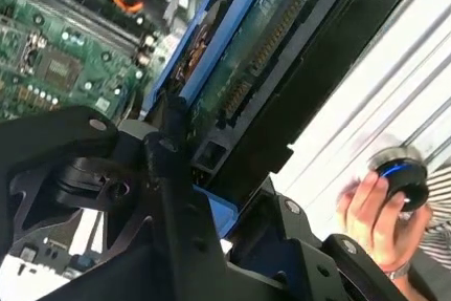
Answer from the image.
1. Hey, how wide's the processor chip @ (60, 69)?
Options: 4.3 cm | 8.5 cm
4.3 cm
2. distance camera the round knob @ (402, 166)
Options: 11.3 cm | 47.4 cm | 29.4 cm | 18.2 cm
47.4 cm
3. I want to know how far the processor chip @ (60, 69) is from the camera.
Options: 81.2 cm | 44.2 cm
44.2 cm
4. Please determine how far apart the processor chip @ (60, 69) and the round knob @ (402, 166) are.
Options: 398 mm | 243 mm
398 mm
